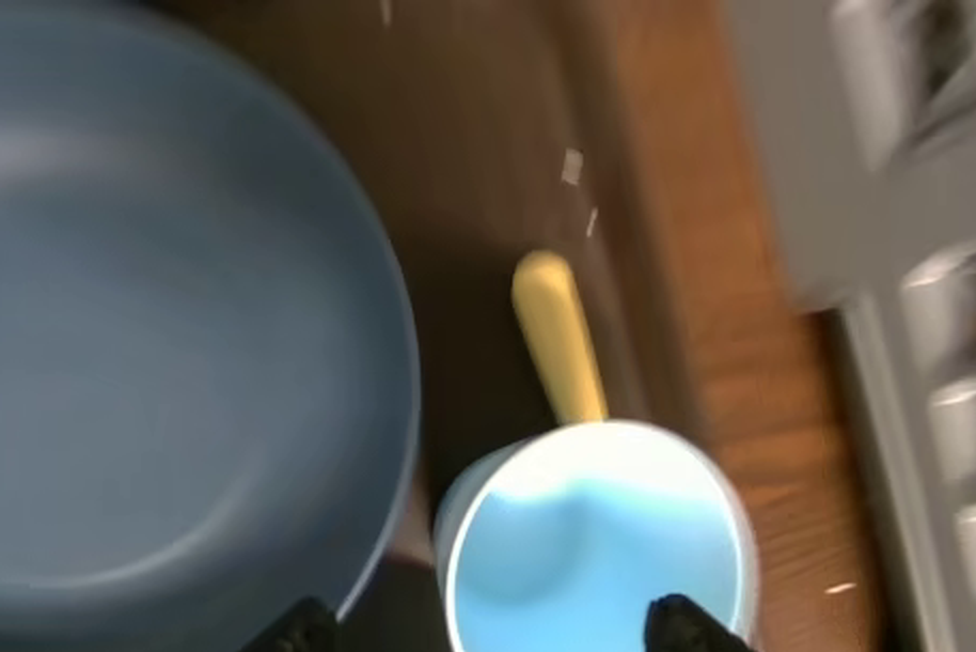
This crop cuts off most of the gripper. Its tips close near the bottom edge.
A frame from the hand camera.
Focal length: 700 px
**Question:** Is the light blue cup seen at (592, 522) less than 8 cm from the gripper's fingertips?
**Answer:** No

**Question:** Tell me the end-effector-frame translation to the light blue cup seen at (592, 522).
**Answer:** 3.2 cm right, 5.2 cm down, 9.2 cm forward

